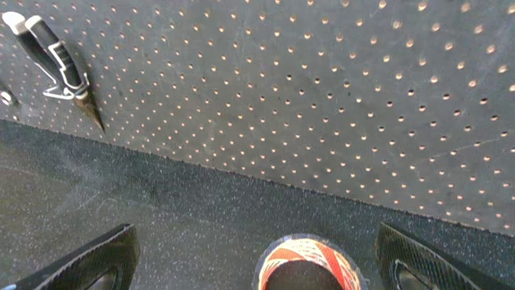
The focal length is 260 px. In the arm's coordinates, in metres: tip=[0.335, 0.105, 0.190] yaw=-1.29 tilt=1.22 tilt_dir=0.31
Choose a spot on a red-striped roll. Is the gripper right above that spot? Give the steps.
Red-striped roll: at (305, 262)
Spot straight below the gripper: below the picture
Gap right in the picture ≈ 0.034 m
Gap up in the picture ≈ 0.047 m
Picture right, in the arm's axes = (cos(yaw), sin(yaw)) = (cos(-1.29), sin(-1.29)) = (0.277, -0.961)
Picture up, in the arm's axes = (-sin(yaw), cos(yaw)) = (0.961, 0.277)
Move = gap right * picture right + gap up * picture up = 0.034 * (0.277, -0.961) + 0.047 * (0.961, 0.277) = (0.055, -0.020) m
New position = tip + move = (0.335, 0.105) + (0.055, -0.020) = (0.390, 0.085) m
Length of the move = sqrt(0.055^2 + (-0.020)^2) = 0.059 m
Lined up (within 0.02 m)? 0.059 >= 0.02, so no
